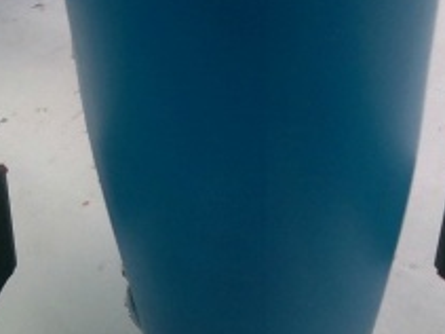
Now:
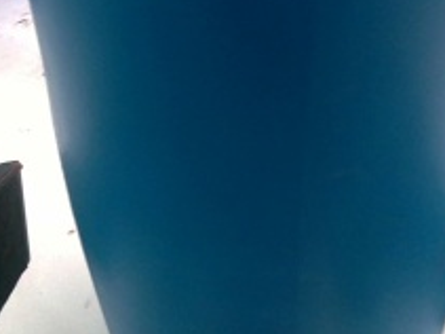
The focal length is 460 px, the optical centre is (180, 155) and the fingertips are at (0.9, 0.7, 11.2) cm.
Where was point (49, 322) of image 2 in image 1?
[68, 299]
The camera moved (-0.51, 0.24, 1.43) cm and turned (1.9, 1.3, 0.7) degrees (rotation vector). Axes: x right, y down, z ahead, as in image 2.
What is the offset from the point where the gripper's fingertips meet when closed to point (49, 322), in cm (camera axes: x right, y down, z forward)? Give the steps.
Same point in image 1: (68, 299)
Lens distortion: small
With the camera's turn undone = (68, 299) rotated by (-1.9, -1.3, -0.7) degrees = (57, 318)
Disparity in x = 57 - 49 = 8 px, too small to triangulate
Depth ~ 15.9 cm
Right of the camera = (x - centre x) * depth / focal length = (49 - 180) * 15.9 / 460 = -4.5 cm
Down from the camera = (y - centre y) * depth / focal length = (322 - 155) * 15.9 / 460 = 5.8 cm
From the fingertips = (right, down, depth) - fingertips = (-4.5, 5.8, 15.9) - (0.9, 0.7, 11.2) = (-5.4, 5.1, 4.7) cm
Is that point where the fingertips would close? no
